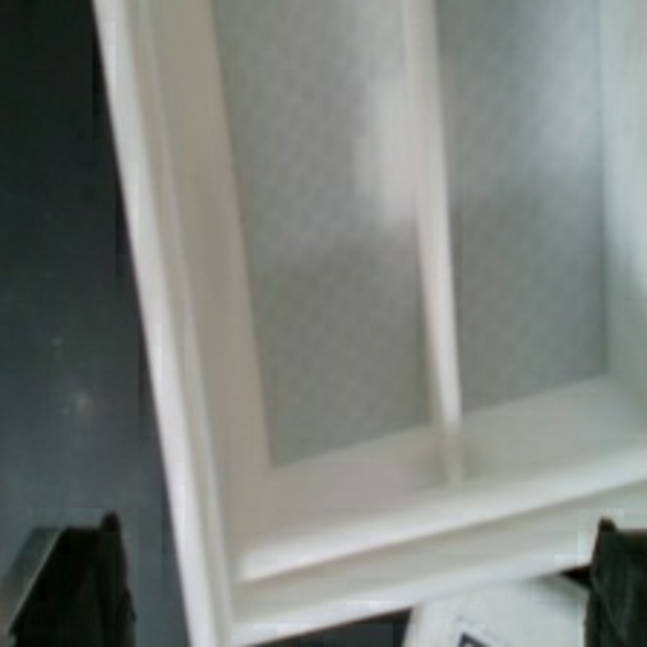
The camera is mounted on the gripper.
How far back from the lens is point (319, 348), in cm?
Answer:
16.9
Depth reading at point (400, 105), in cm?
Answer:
15.5
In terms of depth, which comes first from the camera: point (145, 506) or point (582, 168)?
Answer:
point (582, 168)
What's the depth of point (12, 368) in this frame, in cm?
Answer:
17.8
